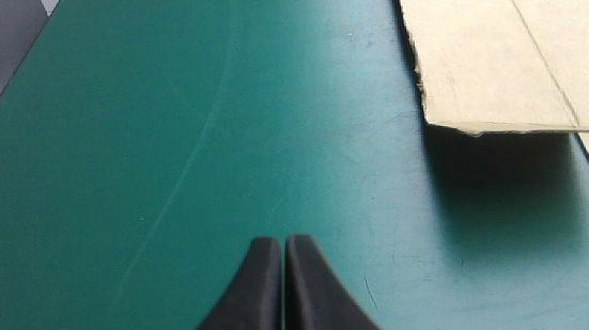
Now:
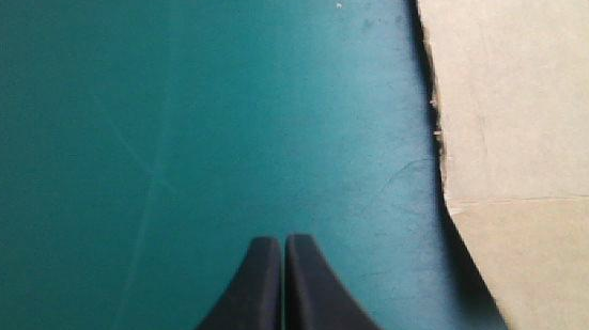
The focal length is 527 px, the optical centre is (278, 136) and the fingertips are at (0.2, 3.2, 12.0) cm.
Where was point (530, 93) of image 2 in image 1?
[486, 68]
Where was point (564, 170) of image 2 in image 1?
[514, 108]
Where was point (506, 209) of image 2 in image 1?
[472, 130]
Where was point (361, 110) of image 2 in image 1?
[365, 86]
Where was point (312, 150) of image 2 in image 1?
[328, 107]
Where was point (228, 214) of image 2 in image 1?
[261, 143]
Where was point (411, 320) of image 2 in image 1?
[402, 202]
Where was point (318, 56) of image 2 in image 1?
[334, 59]
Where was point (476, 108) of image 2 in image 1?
[447, 73]
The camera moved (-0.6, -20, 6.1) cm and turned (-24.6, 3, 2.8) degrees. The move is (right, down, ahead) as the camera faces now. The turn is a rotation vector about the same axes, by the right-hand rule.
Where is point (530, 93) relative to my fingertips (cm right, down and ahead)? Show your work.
Match in image 1: (486, 68)
Lens distortion: small
Corrected for the turn = (486, 68) rotated by (24.6, -3, -2.8) degrees = (477, -200)
Parallax in y = -200 - 93 = -293 px
Pixels from centre = -200 - 136 = -336 px
Depth = (focal length × move down - pixels from centre × move ahead) / parallax = (527 × (-20) - (-336) × 6.1) / (-293) = (-10540 - (-2049.6)) / (-293) = -8490.4 / (-293) = 29.0 cm
Right of the camera ≈ 13.7 cm
Down from the camera ≈ -2.3 cm
Offset = (right, down, depth) - fingertips = (13.7, -2.3, 29.0) - (0.2, 3.2, 12.0) = (13.5, -5.5, 17.0) cm
Would the fingertips close on that exact spot? no
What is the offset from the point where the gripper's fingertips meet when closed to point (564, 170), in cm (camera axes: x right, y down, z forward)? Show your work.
Match in image 1: (514, 108)
Lens distortion: small
Corrected for the turn = (514, 108) rotated by (24.6, -3, -2.8) degrees = (502, -149)
Parallax in y = -149 - 170 = -319 px
Pixels from centre = -149 - 136 = -285 px
Depth = (focal length × move down - pixels from centre × move ahead) / parallax = (527 × (-20) - (-285) × 6.1) / (-319) = (-10540 - (-1738.5)) / (-319) = -8801.5 / (-319) = 27.6 cm
Right of the camera = (x - centre x) × depth / focal length = (564 - 278) × 27.6 / 527 = 15.0 cm
Down from the camera = (y - centre y) × depth / focal length = (170 - 136) × 27.6 / 527 = 1.8 cm
Offset = (right, down, depth) - fingertips = (15.0, 1.8, 27.6) - (0.2, 3.2, 12.0) = (14.8, -1.4, 15.6) cm
Would the fingertips close on that exact spot? no
